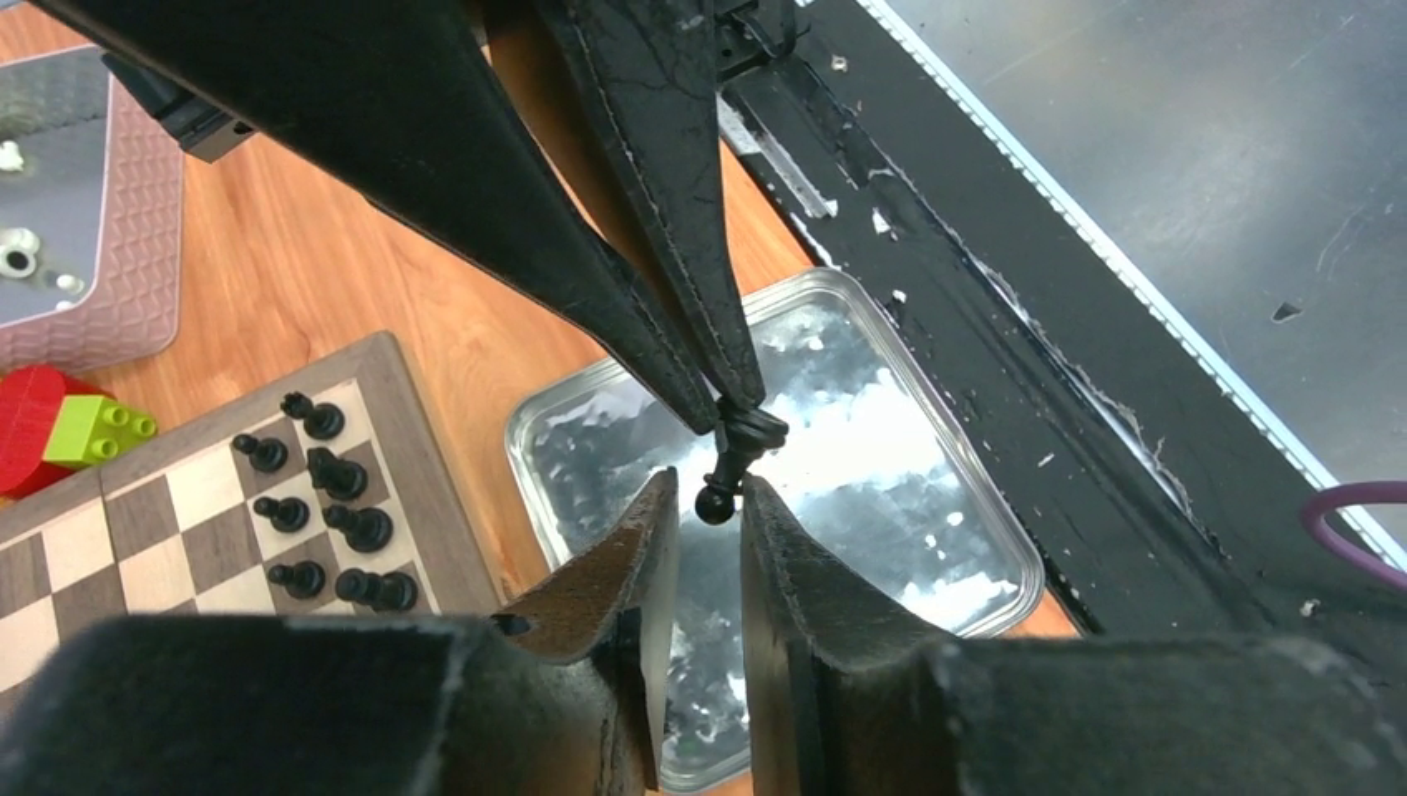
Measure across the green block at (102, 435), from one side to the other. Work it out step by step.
Real size ≈ 2.9 cm
Edge pixels: (93, 463), (114, 401)
Apparent size = sqrt((114 - 93)^2 + (463 - 401)^2) = 65 px
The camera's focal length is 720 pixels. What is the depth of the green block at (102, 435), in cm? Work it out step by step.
Depth = focal length * real size / apparent size = 720 * 2.9 / 65 = 32.1 cm
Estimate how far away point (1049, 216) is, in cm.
36.8
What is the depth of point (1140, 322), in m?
0.344
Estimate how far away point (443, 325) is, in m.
0.370
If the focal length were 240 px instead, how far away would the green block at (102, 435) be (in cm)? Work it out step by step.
Depth = focal length * real size / apparent size = 240 * 2.9 / 65 = 10.7 cm
